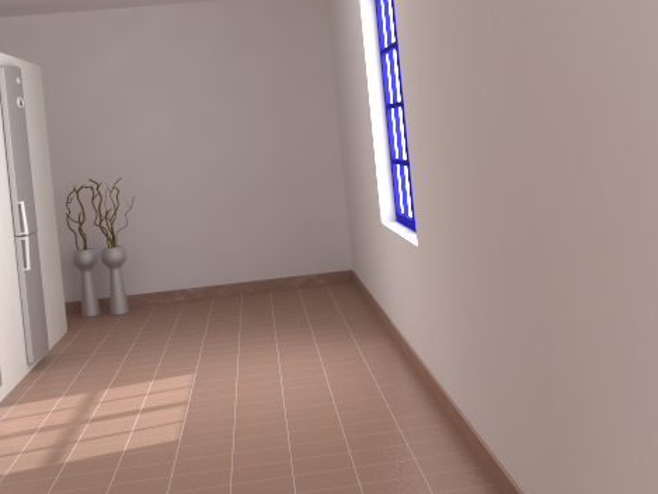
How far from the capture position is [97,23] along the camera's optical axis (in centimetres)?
1051

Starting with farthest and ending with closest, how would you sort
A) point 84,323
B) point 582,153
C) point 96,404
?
point 84,323
point 96,404
point 582,153

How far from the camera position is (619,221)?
8.47 feet

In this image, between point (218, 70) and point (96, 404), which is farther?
point (218, 70)

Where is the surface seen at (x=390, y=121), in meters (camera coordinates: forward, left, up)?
(7.68, -0.38, 0.78)

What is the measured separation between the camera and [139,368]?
25.3 ft

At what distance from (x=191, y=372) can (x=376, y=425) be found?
2.07 metres

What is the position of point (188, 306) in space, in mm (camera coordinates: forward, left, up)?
(10334, 1126, -473)

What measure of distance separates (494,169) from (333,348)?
12.7 ft

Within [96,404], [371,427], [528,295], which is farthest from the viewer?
[96,404]

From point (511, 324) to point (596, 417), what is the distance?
0.96 metres

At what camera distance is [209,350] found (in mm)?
8096

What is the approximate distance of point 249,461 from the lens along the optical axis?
525cm

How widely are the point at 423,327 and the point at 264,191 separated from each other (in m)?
4.69

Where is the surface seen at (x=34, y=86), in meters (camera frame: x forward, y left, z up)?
(9.15, 2.11, 1.16)

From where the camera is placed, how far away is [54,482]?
5296mm

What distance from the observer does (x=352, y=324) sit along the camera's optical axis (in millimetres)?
8452

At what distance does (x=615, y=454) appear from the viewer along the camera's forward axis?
284cm

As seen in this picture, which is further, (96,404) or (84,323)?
(84,323)

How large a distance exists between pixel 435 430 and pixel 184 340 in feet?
11.6

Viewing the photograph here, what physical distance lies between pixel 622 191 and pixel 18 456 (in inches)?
156

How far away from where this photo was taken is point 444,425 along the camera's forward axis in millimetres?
5427

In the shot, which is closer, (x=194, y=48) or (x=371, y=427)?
(x=371, y=427)
